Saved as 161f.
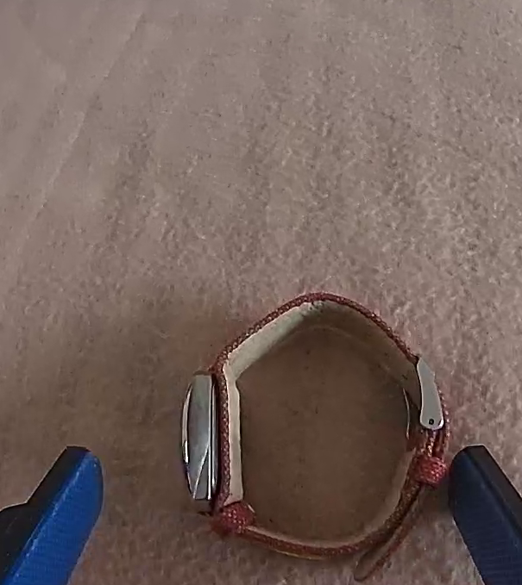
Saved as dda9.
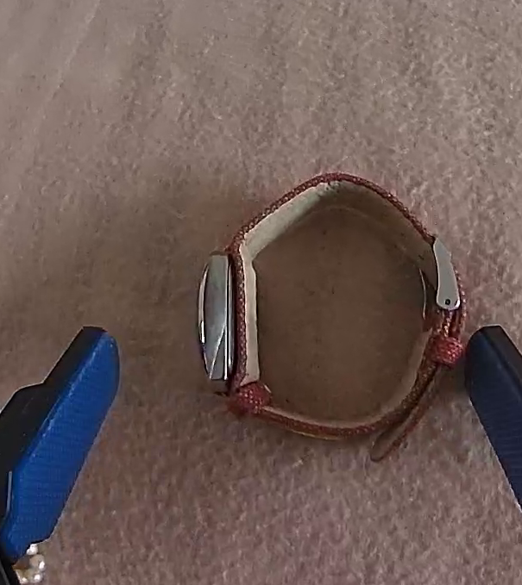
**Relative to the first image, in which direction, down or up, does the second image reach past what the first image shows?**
Down.

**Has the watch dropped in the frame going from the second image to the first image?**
Yes.

